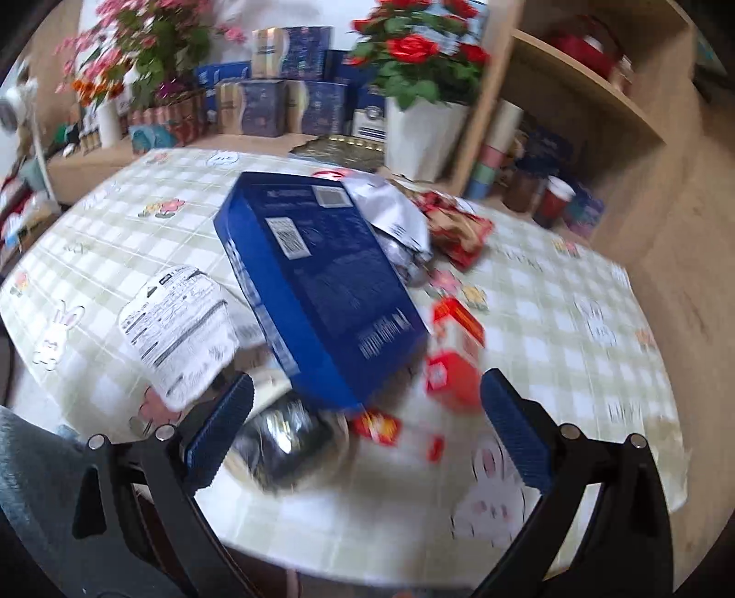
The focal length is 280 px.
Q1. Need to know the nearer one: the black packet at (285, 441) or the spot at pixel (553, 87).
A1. black packet at (285, 441)

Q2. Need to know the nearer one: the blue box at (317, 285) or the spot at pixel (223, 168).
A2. blue box at (317, 285)

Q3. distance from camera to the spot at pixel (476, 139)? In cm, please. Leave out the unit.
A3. 44.1

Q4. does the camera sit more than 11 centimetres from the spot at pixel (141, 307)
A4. yes

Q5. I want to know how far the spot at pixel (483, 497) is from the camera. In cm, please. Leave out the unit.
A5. 16.7

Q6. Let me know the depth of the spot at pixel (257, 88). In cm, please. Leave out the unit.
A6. 56.2

